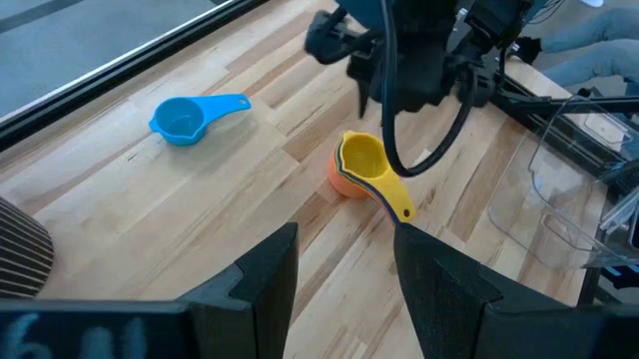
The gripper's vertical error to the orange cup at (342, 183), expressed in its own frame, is 99 millimetres down.
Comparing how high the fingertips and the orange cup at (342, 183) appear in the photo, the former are lower.
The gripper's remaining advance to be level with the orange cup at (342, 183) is 323 millimetres.
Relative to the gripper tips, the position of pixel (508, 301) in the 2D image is lower.
